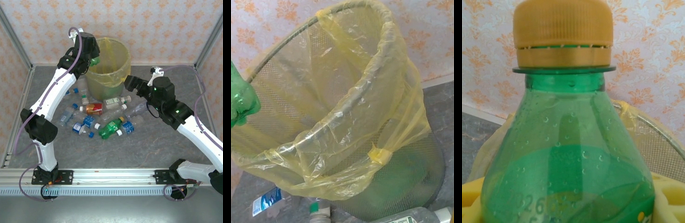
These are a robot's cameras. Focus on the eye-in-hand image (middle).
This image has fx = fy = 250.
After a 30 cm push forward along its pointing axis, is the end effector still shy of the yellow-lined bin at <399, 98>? No.
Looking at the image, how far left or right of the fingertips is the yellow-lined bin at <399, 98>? 7.4 cm to the right.
